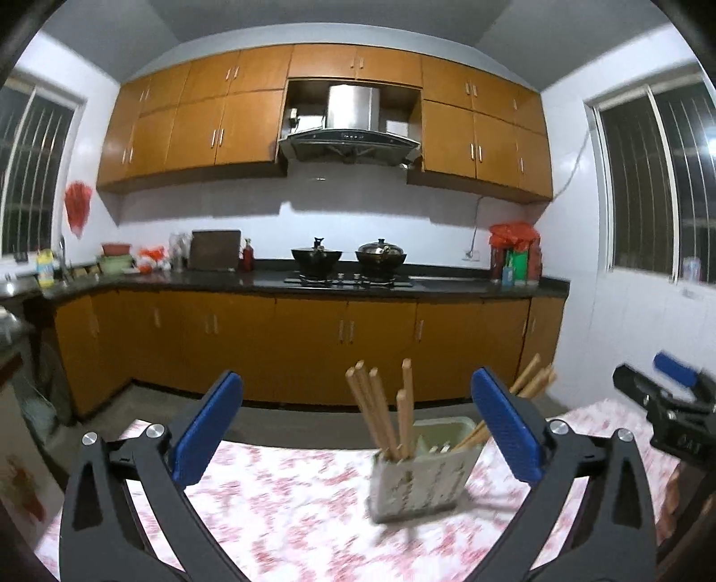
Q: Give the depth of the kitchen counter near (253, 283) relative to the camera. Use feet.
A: 4.8 feet
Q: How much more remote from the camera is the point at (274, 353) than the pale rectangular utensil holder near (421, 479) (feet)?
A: 3.9 feet
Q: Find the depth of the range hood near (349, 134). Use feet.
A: 4.7 feet
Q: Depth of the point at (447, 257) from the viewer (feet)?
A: 6.8 feet
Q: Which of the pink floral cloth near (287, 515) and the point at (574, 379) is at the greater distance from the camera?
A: the point at (574, 379)
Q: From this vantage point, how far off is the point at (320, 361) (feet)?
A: 4.9 feet
